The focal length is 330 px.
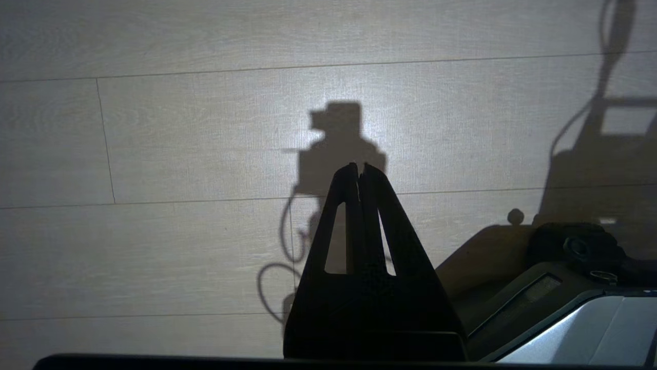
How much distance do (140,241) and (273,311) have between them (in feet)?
0.818

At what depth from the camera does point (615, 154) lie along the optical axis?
509 millimetres

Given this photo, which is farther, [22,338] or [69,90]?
[22,338]

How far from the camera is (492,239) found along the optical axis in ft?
1.755

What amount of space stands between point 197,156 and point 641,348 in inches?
22.42

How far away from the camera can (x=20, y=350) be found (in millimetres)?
593

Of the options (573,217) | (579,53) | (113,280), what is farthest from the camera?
(113,280)

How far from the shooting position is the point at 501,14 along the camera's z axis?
479 mm

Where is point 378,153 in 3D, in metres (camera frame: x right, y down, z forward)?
(0.076, -0.054, 0.517)

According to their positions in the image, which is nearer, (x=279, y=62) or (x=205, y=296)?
(x=279, y=62)

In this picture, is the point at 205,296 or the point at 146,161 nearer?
the point at 146,161

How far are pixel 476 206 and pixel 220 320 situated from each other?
466 mm

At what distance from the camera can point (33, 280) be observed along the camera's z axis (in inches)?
22.43

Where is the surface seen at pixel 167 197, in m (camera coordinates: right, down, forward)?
(-0.261, 0.014, 0.536)

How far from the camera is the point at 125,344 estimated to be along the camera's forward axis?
0.583 metres

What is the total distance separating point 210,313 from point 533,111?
61.3 cm

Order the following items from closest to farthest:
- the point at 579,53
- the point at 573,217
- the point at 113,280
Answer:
the point at 579,53 → the point at 573,217 → the point at 113,280

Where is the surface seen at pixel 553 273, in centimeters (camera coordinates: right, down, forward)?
(23.0, 8.7, 33.7)

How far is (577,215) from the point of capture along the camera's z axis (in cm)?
52.6

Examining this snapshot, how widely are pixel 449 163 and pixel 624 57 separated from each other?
0.962ft

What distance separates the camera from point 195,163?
0.525m

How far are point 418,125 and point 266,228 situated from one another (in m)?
0.289

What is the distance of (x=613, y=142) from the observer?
506 millimetres
